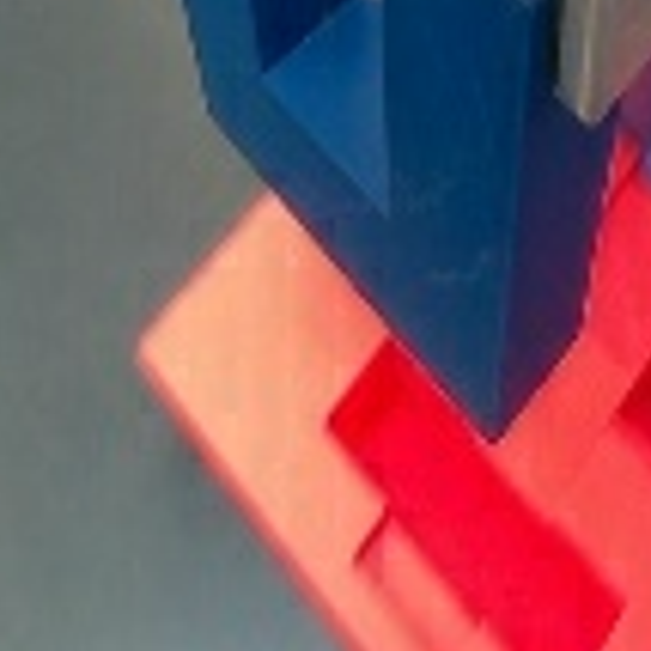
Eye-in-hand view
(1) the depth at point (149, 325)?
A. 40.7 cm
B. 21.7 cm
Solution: A
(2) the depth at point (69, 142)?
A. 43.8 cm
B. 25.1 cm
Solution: A
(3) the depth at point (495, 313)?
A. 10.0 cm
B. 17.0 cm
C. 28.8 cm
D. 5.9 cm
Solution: B
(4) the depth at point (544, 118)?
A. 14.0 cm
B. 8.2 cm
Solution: A
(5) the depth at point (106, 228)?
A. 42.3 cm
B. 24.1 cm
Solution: A
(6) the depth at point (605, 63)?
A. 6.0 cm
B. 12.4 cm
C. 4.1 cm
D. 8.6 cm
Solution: B
